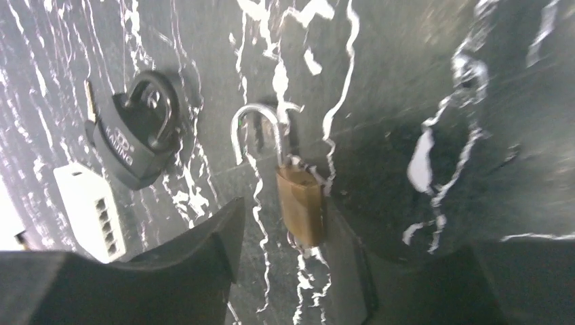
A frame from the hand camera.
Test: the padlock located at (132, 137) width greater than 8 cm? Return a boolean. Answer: false
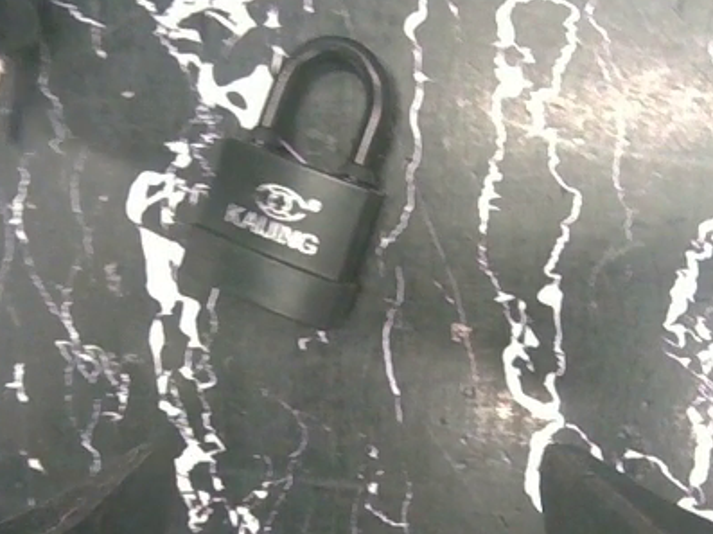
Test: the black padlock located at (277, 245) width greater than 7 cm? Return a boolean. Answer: false
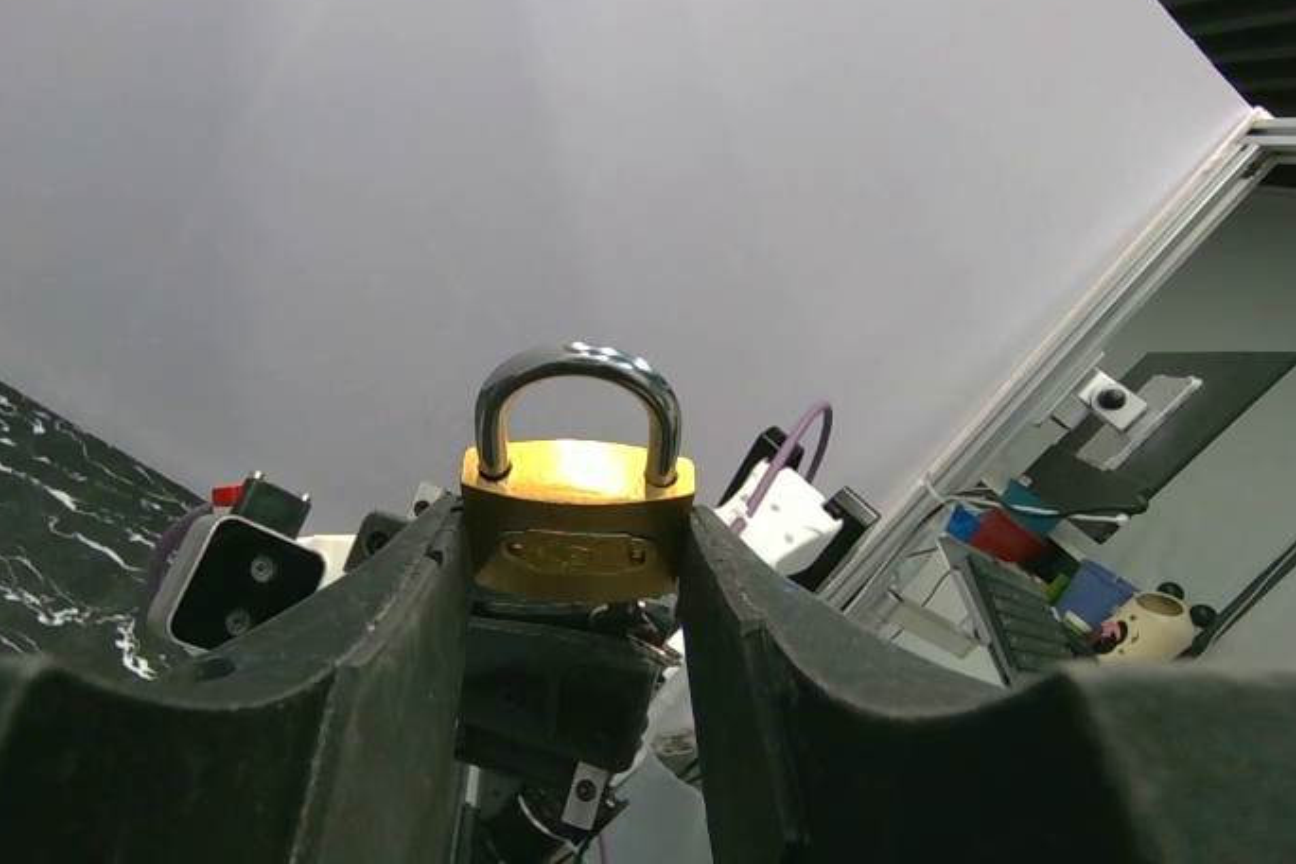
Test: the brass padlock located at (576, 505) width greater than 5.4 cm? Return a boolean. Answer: false
